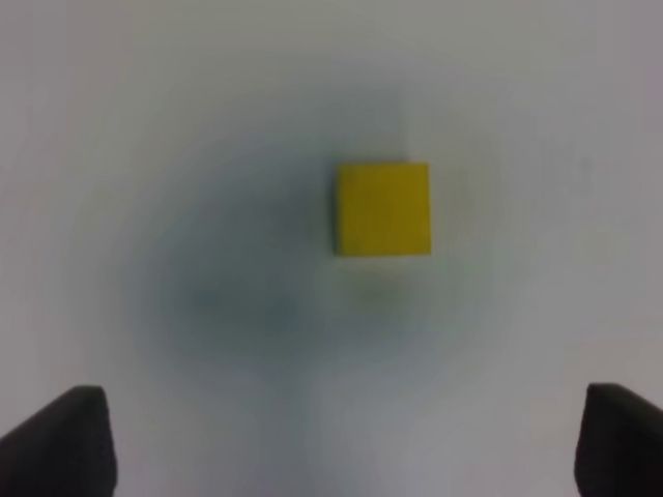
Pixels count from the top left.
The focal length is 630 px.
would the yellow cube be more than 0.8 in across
yes
